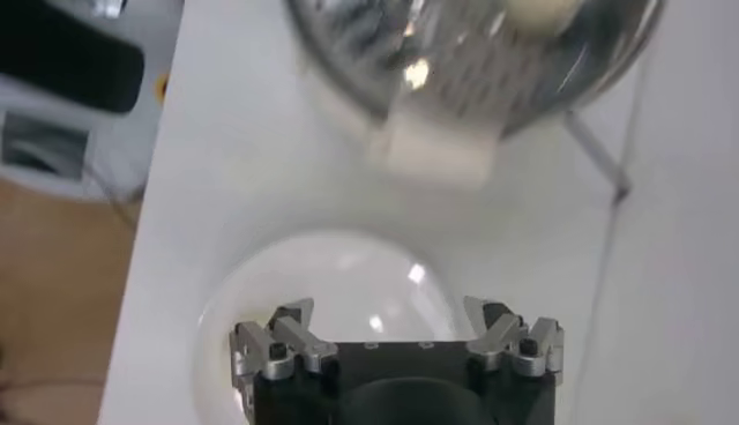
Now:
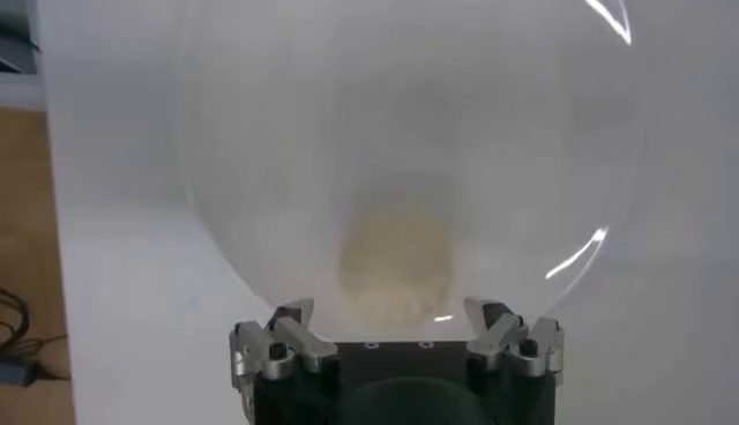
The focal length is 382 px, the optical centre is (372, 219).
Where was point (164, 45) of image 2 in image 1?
[193, 298]
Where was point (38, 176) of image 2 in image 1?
[50, 241]
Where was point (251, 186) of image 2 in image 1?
[223, 381]
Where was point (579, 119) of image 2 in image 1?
hidden
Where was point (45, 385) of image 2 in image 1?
out of view
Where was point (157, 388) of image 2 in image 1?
out of view
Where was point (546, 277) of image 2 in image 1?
out of view
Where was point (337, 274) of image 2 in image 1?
out of view
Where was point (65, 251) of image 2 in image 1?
[104, 404]
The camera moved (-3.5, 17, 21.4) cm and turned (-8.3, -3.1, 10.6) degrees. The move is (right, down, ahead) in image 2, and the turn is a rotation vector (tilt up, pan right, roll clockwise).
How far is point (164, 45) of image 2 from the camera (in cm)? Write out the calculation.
Match in image 1: (193, 298)
Lens distortion: small
Without the rotation = (193, 298) rotated by (8.3, 3.1, -10.6) degrees = (233, 269)
Parallax in y = 269 − 45 = 224 px
Pixels from centre = 269 − 219 = 50 px
Depth = (focal length × move down − pixels from centre × move ahead) ÷ parallax = (382 × 17 − 50 × 21.4) ÷ 224 = (6494 − 1070) ÷ 224 = 5424 ÷ 224 = 24.2 cm
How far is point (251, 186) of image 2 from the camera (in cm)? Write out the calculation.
Match in image 1: (223, 381)
Lens distortion: small
Without the rotation = (223, 381) rotated by (8.3, 3.1, -10.6) degrees = (278, 338)
Parallax in y = 338 − 186 = 152 px
Pixels from centre = 338 − 219 = 119 px
Depth = (focal length × move down − pixels from centre × move ahead) ÷ parallax = (382 × 17 − 119 × 21.4) ÷ 152 = (6494 − 2546.6) ÷ 152 = 3947.4 ÷ 152 = 26.0 cm
